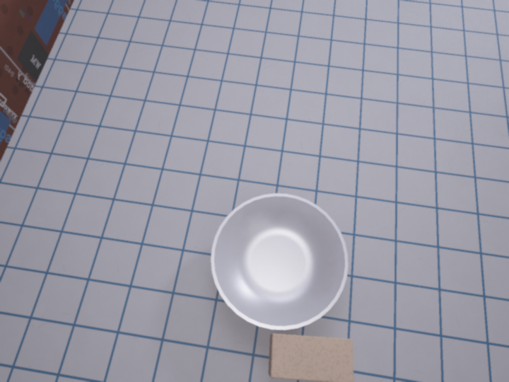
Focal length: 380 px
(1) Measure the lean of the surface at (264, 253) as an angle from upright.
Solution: 90°
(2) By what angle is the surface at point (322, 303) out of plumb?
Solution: 36°
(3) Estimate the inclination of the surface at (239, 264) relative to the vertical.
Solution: 61°
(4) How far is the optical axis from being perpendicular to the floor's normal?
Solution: 68°
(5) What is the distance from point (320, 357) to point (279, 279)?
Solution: 3.6 inches
